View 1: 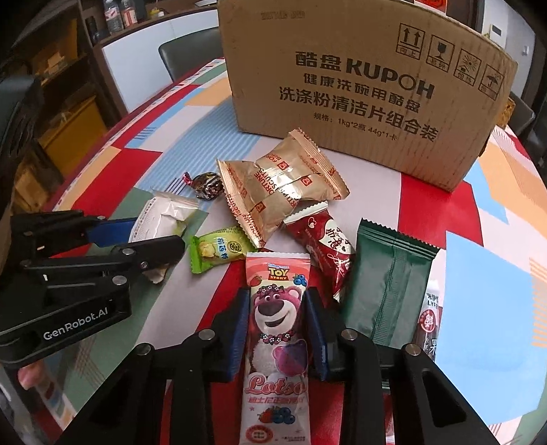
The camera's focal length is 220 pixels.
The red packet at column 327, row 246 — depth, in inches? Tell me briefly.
Close to 4.8 inches.
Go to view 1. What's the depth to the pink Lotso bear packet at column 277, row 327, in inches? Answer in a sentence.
The pink Lotso bear packet at column 277, row 327 sits about 3.9 inches away.
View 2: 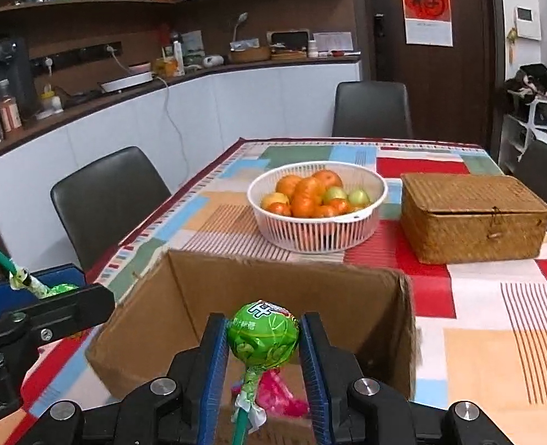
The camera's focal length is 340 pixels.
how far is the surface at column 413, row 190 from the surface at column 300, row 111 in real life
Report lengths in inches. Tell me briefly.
roughly 61.0 inches
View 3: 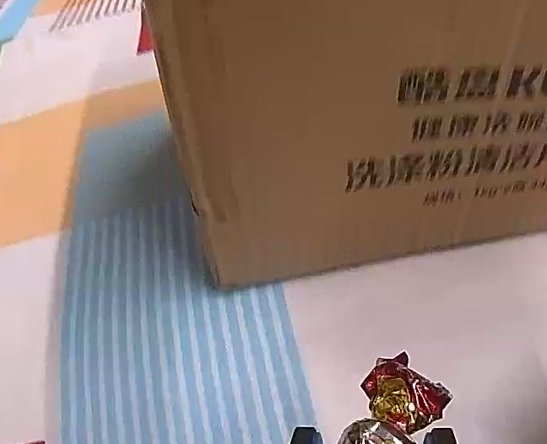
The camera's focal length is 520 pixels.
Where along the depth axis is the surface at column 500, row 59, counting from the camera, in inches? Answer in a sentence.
That's 5.7 inches.
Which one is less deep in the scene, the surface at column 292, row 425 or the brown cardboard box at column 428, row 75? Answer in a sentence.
The brown cardboard box at column 428, row 75 is closer.
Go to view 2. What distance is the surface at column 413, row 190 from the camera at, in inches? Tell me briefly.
Close to 20.8 inches.
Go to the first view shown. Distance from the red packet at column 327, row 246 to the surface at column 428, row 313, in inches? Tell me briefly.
~3.0 inches
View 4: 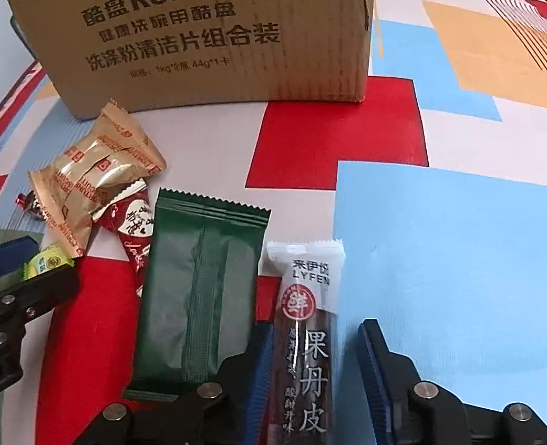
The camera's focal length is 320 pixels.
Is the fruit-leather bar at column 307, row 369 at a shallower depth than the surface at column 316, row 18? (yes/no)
yes
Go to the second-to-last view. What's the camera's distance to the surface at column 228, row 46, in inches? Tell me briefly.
5.2 inches, roughly.
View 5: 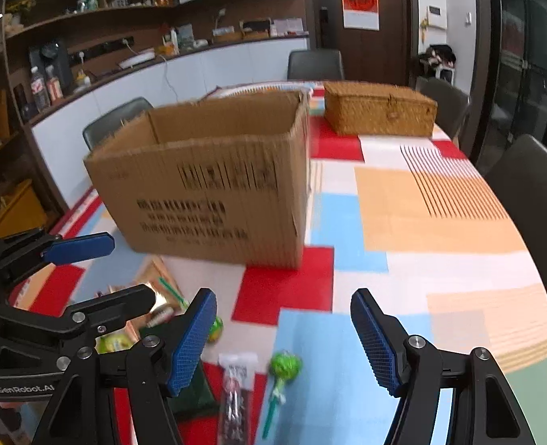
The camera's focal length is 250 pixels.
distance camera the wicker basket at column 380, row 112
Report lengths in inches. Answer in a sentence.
The camera is 18.1 inches from the wicker basket at column 380, row 112.
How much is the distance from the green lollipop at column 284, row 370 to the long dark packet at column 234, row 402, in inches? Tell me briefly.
Estimated: 1.9 inches.
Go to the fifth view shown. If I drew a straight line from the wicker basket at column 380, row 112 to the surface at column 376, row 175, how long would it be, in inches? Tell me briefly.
Best guess: 7.3 inches.
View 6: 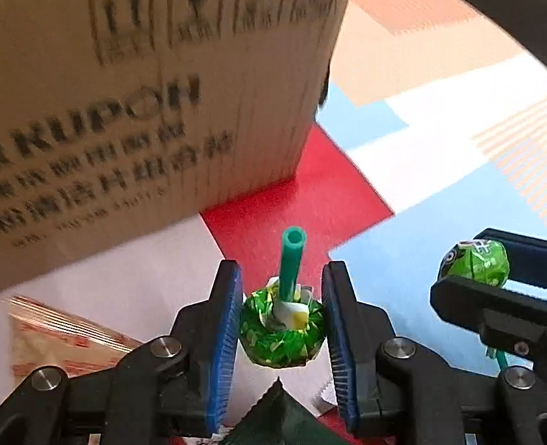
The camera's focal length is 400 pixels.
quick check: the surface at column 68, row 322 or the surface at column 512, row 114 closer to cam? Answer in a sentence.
It's the surface at column 68, row 322.
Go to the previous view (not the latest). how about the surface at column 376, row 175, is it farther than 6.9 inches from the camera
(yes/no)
yes
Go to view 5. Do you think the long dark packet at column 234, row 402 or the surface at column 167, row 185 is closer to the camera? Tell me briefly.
The long dark packet at column 234, row 402, I think.
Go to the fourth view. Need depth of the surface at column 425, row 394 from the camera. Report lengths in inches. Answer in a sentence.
Its depth is about 2.7 inches.
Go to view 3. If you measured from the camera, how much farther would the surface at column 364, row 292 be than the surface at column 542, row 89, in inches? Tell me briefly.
2.1 inches more distance.
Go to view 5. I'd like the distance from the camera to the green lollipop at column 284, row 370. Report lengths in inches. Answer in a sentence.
I'd say 6.5 inches.
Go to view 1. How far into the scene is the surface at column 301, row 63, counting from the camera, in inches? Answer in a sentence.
It's about 5.2 inches away.
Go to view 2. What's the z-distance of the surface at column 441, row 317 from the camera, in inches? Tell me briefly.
15.9 inches or so.
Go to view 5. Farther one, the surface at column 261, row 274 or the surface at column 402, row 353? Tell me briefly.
Farther: the surface at column 261, row 274
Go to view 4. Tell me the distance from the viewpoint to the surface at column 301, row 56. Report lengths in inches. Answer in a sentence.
I'd say 6.4 inches.
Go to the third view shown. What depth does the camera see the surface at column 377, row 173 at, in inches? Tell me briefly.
Estimated at 6.9 inches.
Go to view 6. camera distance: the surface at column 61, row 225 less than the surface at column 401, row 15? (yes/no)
yes
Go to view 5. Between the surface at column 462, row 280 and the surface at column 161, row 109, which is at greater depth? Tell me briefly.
The surface at column 161, row 109.
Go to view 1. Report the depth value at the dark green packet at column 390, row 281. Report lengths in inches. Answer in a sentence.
The dark green packet at column 390, row 281 sits about 4.1 inches away.
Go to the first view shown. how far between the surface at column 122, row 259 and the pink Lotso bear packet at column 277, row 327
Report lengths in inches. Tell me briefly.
3.4 inches
